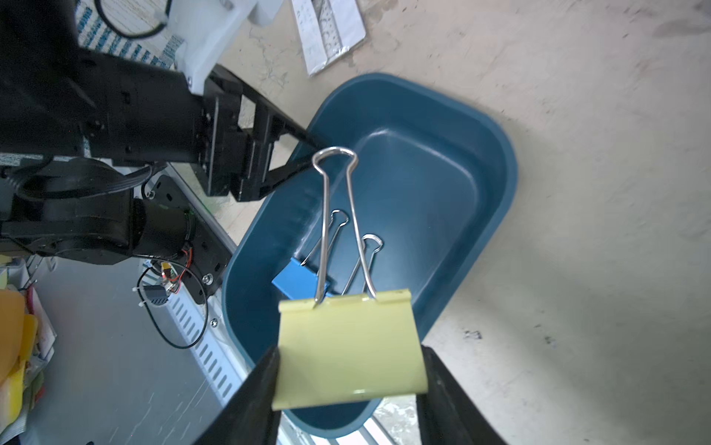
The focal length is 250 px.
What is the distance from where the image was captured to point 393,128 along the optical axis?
0.257m

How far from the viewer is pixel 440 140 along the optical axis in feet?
0.756

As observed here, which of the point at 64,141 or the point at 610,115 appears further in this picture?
the point at 610,115

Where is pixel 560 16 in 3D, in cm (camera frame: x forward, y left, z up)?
(21.8, -18.4, 16.6)

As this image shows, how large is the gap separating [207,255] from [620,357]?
1.324 ft

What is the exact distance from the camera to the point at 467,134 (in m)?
0.193

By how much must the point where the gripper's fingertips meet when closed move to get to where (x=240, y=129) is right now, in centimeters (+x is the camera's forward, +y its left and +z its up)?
(7.0, 7.4, 10.7)

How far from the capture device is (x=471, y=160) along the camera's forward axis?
0.719ft

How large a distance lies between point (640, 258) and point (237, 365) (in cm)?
37.4

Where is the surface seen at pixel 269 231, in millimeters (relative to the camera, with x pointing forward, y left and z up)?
(243, 80, -10)

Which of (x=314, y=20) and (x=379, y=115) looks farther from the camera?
(x=314, y=20)

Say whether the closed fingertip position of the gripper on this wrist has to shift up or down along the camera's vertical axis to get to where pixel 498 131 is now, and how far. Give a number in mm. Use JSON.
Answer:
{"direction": "up", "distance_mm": 104}

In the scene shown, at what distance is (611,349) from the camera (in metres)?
0.172

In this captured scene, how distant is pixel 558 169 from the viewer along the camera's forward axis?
20.1cm

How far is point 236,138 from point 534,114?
240 mm

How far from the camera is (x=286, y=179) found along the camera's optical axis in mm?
202

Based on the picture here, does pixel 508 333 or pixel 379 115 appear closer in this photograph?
pixel 508 333

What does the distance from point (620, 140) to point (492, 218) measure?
13.4 cm

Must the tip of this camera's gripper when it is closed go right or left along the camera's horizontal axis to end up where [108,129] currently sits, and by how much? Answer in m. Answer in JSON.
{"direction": "left", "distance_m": 0.132}

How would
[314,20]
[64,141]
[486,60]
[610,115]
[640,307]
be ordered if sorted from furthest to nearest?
1. [314,20]
2. [486,60]
3. [610,115]
4. [640,307]
5. [64,141]

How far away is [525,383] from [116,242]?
1.251 feet

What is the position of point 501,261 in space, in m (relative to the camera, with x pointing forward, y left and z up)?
(0.205, -0.124, -0.032)

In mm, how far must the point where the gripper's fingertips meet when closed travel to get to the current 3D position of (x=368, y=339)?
14

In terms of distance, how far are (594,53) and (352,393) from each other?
29.6 cm

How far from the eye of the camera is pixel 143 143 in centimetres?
15.0

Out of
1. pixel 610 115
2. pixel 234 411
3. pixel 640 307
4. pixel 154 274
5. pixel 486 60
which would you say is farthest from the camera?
pixel 154 274

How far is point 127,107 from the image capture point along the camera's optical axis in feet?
0.449
